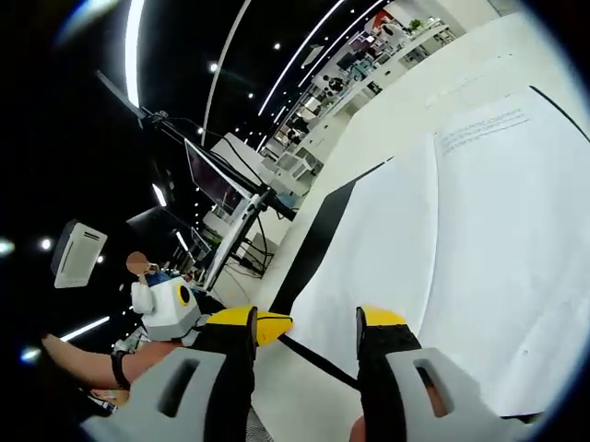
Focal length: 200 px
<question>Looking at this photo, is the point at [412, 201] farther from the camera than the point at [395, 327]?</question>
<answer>Yep.</answer>
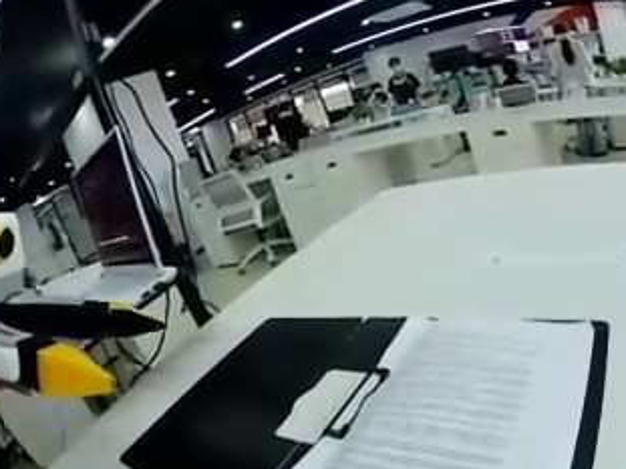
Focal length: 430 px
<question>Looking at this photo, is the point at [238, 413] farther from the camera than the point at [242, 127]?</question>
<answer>Nope.</answer>
